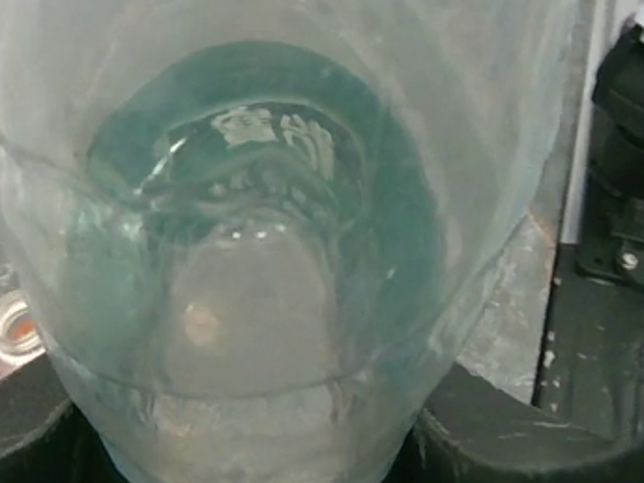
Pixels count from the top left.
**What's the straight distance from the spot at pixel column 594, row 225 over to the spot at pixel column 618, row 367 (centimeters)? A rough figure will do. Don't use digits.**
Eleven centimetres

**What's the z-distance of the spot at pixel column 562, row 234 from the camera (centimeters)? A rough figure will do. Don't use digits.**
Fifty-eight centimetres

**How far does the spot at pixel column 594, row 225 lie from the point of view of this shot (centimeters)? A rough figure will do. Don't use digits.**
Fifty-seven centimetres

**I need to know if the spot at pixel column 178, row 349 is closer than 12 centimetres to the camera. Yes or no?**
Yes

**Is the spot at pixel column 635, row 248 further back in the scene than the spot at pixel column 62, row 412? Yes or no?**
Yes

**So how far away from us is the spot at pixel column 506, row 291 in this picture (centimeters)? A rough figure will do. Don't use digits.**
Fifty-five centimetres

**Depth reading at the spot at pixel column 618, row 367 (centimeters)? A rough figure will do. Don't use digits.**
Fifty-one centimetres

